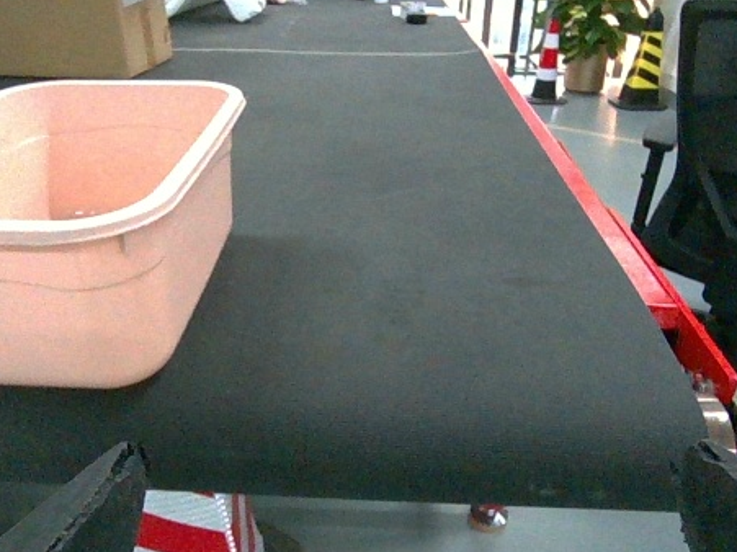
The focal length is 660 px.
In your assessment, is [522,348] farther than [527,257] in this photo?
No

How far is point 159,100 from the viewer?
2.069 feet

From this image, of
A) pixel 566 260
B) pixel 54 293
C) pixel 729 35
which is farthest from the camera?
pixel 729 35

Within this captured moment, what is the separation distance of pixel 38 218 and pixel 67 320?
29.1cm

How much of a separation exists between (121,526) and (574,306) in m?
0.538

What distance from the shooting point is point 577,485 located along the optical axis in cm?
45.5

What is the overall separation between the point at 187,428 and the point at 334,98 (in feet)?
2.893

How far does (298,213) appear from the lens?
758 millimetres

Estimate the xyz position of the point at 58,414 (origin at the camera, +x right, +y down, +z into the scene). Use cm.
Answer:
(-22.4, 9.9, 45.9)

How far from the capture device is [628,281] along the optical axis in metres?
0.624

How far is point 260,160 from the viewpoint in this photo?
91.4cm

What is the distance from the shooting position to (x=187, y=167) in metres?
0.444

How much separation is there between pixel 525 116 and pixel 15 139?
80.4 cm

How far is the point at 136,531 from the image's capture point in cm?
9.7

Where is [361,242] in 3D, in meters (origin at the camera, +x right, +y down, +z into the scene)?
(-0.007, -0.034, 0.690)

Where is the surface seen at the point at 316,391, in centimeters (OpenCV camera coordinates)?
(-3.9, 8.5, 47.7)

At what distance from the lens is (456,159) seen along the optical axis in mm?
931

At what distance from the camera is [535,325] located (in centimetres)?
55.4

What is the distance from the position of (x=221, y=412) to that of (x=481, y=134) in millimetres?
714

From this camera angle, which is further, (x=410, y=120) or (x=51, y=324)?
(x=410, y=120)

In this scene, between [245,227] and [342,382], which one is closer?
[342,382]

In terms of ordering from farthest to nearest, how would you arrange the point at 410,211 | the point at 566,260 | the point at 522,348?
the point at 410,211
the point at 566,260
the point at 522,348

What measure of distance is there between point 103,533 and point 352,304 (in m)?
0.495
